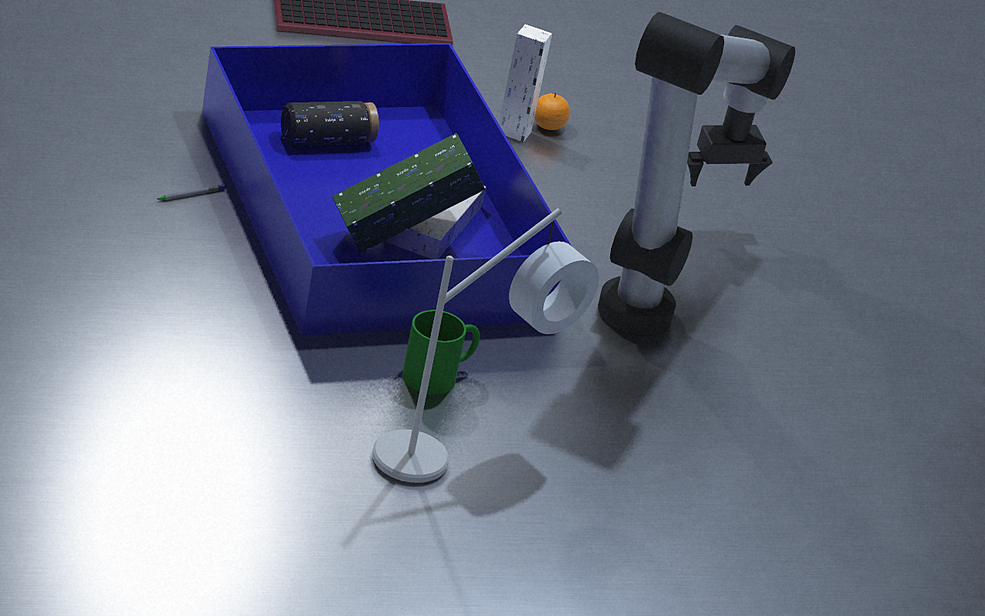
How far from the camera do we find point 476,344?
3779 millimetres

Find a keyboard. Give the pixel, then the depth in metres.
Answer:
(366, 19), 4.555 metres

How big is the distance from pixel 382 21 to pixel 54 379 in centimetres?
118.0

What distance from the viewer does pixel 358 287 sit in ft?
12.413

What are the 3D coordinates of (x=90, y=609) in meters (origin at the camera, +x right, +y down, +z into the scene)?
(-0.490, 0.367, 3.261)

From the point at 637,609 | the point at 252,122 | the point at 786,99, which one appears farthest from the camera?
the point at 786,99

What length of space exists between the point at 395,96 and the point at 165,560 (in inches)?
47.83

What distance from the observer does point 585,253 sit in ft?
13.474

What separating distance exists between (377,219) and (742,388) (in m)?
0.592

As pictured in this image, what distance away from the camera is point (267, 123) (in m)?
4.250

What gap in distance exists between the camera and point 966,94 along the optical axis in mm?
4749

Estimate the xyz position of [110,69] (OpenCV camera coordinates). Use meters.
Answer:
(-0.615, -0.383, 4.307)

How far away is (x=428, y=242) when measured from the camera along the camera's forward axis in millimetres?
4001

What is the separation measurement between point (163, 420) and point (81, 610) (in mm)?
401

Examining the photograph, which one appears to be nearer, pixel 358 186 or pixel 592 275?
pixel 592 275

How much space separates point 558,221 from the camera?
4169 millimetres

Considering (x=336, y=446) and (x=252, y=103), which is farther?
(x=252, y=103)

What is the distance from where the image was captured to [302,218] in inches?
159.24
